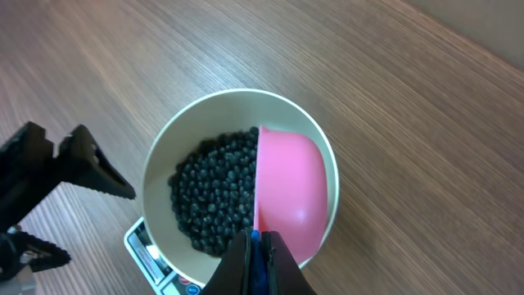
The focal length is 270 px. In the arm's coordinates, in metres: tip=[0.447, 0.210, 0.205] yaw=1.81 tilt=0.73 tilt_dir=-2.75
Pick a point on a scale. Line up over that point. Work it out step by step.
Scale: pixel (164, 279)
Spot straight below the gripper: (285, 233)
Gap right in the picture ≈ -0.133 m
Gap up in the picture ≈ -0.050 m
Picture right, in the arm's axes = (cos(yaw), sin(yaw)) = (cos(1.81), sin(1.81)) = (-0.237, 0.972)
Picture up, in the arm's axes = (-sin(yaw), cos(yaw)) = (-0.972, -0.237)
Move = gap right × picture right + gap up × picture up = -0.133 × (-0.237, 0.972) + (-0.050) × (-0.972, -0.237) = (0.080, -0.117) m
Goal = tip + move = (0.447, 0.210) + (0.080, -0.117) = (0.527, 0.093) m
Distance to move = √(0.080² + (-0.117)²) = 0.142 m
Lined up before the move (within 0.02 m)? 0.142 ≥ 0.02, so no
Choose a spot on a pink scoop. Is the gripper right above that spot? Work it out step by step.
Pink scoop: pixel (290, 184)
Spot straight below the gripper: (285, 233)
Gap right in the picture ≈ 0.011 m
Gap up in the picture ≈ 0.024 m
Picture right, in the arm's axes = (cos(yaw), sin(yaw)) = (cos(1.81), sin(1.81)) = (-0.237, 0.972)
Picture up, in the arm's axes = (-sin(yaw), cos(yaw)) = (-0.972, -0.237)
Move = gap right × picture right + gap up × picture up = 0.011 × (-0.237, 0.972) + 0.024 × (-0.972, -0.237) = (-0.026, 0.005) m
Goal = tip + move = (0.447, 0.210) + (-0.026, 0.005) = (0.421, 0.215) m
Distance to move = √((-0.026)² + 0.005²) = 0.026 m
Lined up (within 0.02 m)? 0.026 ≥ 0.02, so no
